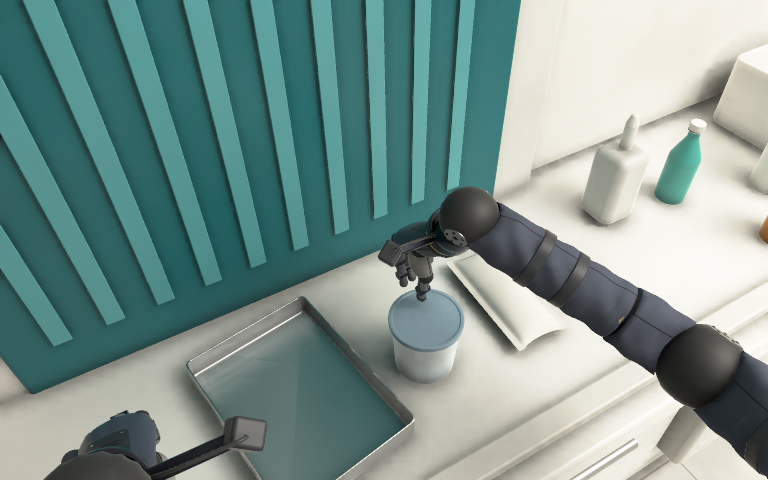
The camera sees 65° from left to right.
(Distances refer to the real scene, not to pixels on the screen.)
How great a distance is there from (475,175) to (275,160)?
1.402ft

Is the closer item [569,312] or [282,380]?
[569,312]

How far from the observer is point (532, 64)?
1066 millimetres

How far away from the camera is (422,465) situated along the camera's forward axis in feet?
2.82

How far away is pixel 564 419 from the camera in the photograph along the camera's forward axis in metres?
0.88

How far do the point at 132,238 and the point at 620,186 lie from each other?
83.6 centimetres

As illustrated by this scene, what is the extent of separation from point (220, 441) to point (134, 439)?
4.17 inches

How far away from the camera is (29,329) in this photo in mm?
872

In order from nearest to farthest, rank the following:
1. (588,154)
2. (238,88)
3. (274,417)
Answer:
(238,88)
(274,417)
(588,154)

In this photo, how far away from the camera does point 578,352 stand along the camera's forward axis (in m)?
0.99

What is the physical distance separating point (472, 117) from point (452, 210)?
40.7cm

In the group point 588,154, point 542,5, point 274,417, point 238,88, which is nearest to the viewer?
point 238,88

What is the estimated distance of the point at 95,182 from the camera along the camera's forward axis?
0.78 metres

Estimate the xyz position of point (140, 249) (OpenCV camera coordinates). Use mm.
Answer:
(-351, 14, 875)

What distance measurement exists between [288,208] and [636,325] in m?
0.54

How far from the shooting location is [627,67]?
1250mm

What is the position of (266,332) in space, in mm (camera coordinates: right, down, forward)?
(-198, 156, 1023)

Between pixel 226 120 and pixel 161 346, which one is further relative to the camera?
pixel 161 346

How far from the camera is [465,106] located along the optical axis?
102.8cm

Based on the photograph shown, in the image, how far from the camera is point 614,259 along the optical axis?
44.60 inches

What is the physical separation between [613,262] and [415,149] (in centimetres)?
43.2

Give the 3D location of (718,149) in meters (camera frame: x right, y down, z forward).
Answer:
(0.753, -0.204, 1.366)

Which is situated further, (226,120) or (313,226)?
(313,226)
